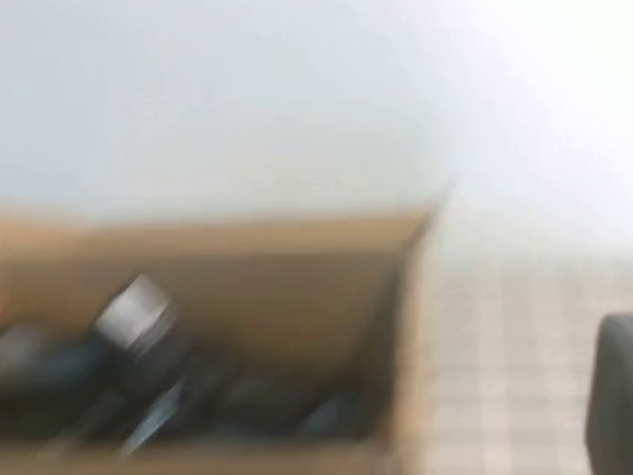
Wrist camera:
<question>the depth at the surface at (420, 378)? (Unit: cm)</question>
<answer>Somewhere near 49.2 centimetres.</answer>
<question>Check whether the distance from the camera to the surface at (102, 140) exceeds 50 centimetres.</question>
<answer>Yes</answer>
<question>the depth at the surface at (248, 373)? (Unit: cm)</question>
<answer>It's 58.5 centimetres away.</answer>
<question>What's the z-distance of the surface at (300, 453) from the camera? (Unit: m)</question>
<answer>Close to 0.435 metres.</answer>
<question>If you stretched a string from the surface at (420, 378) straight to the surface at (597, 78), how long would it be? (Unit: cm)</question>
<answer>It comes to 37.5 centimetres.</answer>
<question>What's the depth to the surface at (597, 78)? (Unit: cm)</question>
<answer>The surface at (597, 78) sits about 74.9 centimetres away.</answer>
